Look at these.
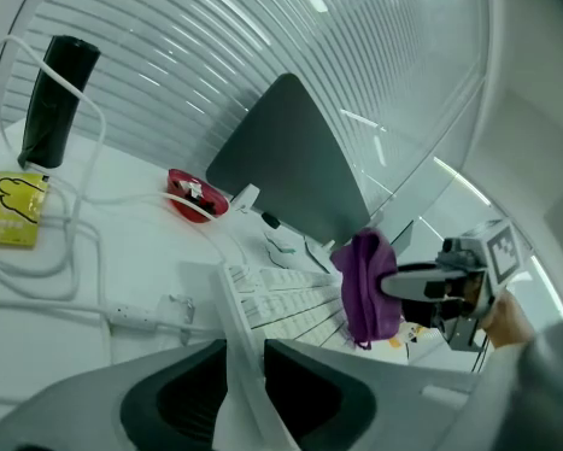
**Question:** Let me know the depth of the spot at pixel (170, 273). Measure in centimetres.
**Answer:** The depth is 13.1 cm.

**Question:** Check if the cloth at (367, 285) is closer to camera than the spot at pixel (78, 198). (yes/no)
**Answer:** No.

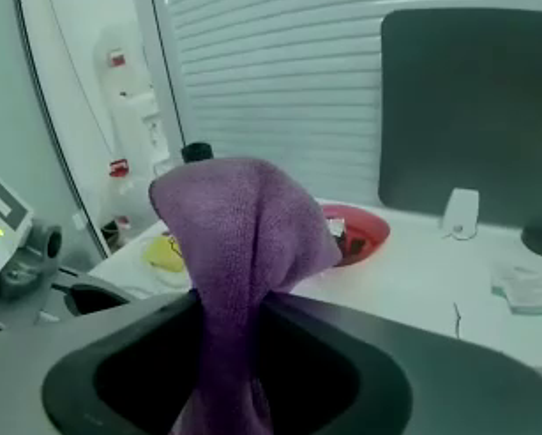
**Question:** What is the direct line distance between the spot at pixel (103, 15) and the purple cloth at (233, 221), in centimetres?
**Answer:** Estimated: 175.2 cm.

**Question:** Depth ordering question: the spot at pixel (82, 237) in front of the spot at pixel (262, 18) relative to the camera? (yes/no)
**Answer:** No.

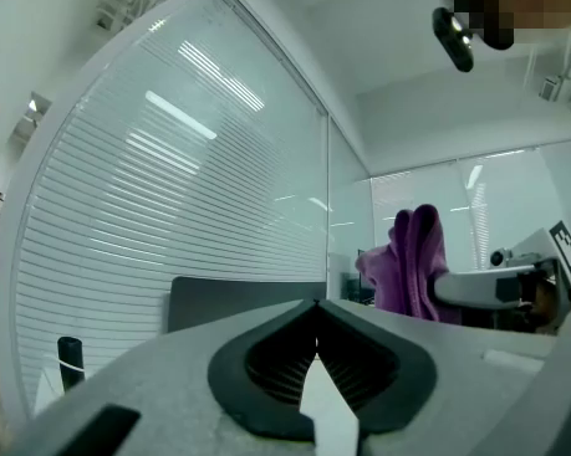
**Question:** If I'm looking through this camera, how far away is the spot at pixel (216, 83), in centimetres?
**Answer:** I'd estimate 64.3 cm.

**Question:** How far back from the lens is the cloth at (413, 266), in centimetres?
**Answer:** The camera is 11.6 cm from the cloth at (413, 266).

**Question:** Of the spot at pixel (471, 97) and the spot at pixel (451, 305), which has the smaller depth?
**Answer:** It's the spot at pixel (451, 305).

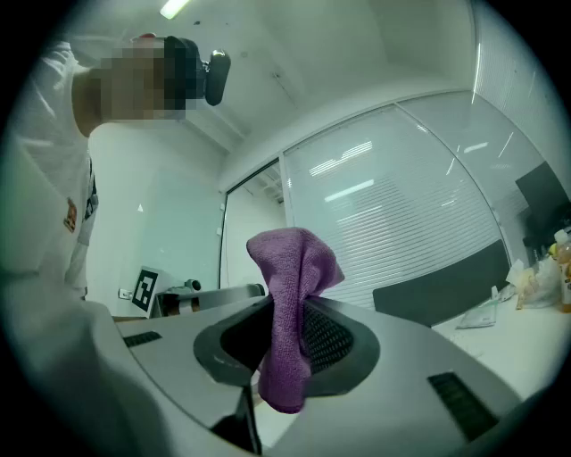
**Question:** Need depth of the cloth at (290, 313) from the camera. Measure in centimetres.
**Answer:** It's roughly 8.8 cm from the lens.

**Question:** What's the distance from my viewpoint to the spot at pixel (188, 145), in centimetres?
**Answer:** 159.7 cm from the camera.

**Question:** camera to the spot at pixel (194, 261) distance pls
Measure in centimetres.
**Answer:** That's 110.1 cm.

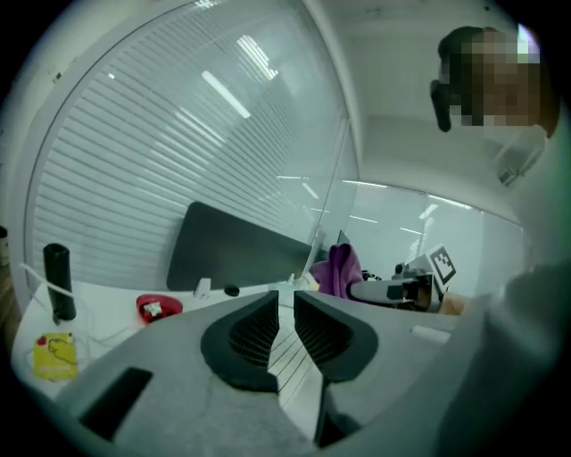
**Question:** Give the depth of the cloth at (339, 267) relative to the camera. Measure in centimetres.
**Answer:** It's about 18.5 cm away.

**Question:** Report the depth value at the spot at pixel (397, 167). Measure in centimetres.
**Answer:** Close to 191.7 cm.

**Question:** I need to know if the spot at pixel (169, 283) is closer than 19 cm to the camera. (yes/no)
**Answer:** No.

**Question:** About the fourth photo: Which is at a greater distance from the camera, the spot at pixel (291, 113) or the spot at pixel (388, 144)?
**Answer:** The spot at pixel (291, 113), I'd say.

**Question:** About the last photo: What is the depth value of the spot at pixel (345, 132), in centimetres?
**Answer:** 118.3 cm from the camera.

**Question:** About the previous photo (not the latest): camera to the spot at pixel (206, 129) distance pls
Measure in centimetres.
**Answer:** Around 183.7 cm.

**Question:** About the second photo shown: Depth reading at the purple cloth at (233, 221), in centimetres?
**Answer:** I'd say 10.4 cm.

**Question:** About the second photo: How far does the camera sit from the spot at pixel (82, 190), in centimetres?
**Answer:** 118.0 cm or so.

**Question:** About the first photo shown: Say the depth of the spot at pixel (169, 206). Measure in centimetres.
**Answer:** It's 20.2 cm away.

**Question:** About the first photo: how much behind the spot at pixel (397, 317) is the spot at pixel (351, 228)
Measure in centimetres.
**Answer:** It's 64.4 cm deeper.

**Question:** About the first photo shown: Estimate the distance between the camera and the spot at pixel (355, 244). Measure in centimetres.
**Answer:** Approximately 21.7 cm.

